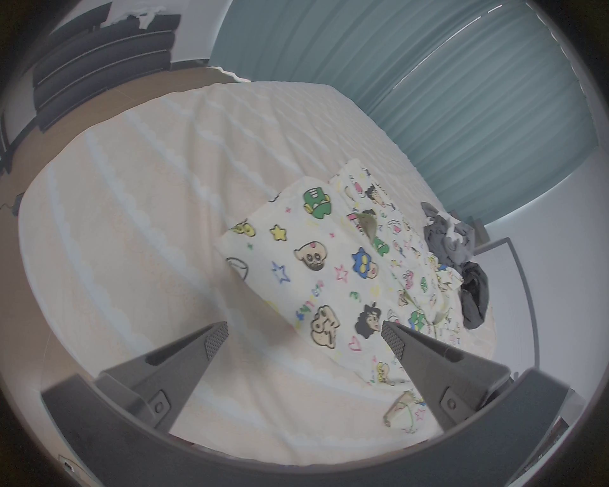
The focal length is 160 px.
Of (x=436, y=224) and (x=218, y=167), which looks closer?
(x=218, y=167)

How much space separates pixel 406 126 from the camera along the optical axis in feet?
3.289

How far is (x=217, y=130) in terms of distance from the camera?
8.26 inches

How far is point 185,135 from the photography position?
0.177 m

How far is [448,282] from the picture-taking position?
1.283 ft

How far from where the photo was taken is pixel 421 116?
2.913 ft

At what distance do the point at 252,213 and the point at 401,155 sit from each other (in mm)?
1068

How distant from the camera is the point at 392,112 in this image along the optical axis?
962 millimetres

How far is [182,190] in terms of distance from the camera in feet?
0.500

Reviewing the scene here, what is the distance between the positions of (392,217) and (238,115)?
414 millimetres

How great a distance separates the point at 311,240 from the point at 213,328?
156mm

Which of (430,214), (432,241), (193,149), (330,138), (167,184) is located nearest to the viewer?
(167,184)

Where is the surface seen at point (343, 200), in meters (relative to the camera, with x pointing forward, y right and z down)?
(0.285, 0.070, -0.076)

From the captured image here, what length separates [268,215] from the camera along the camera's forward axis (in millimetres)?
197

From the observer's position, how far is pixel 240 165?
0.208m

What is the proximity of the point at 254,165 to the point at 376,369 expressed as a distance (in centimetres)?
34.3

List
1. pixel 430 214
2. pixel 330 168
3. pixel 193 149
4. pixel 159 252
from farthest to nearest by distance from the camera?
pixel 430 214
pixel 330 168
pixel 193 149
pixel 159 252

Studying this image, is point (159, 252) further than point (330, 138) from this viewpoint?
No

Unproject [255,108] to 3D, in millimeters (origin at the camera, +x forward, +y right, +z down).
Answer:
(287, -107, -293)

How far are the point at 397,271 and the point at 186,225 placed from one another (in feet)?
1.162

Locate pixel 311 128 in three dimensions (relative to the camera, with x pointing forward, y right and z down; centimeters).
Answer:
(36.6, 1.9, -29.2)

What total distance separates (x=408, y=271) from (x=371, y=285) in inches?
6.03

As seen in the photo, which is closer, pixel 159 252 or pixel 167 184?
pixel 159 252
